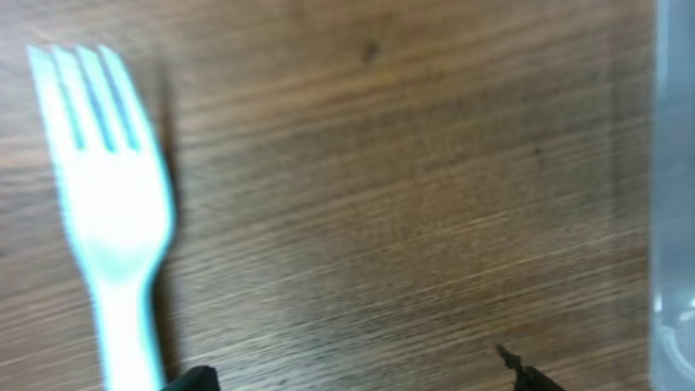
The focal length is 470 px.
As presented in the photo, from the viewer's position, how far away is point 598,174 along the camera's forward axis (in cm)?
12.6

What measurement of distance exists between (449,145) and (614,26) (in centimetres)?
5.1

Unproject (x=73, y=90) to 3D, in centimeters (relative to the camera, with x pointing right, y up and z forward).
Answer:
(-6.8, 2.6, 12.0)

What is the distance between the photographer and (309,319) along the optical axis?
133 millimetres

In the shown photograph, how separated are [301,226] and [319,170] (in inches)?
0.63

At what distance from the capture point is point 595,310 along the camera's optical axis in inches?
5.24

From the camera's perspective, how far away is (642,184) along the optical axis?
12.6 cm

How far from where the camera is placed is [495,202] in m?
0.13

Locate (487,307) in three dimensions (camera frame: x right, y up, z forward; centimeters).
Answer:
(4.0, -3.2, 13.2)

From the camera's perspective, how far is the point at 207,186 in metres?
0.12

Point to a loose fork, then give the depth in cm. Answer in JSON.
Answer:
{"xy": [115, 236], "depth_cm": 12.7}

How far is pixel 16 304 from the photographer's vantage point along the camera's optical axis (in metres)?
0.13

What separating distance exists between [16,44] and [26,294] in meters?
0.07

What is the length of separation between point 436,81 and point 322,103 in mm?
30

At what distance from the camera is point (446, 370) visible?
13.6cm
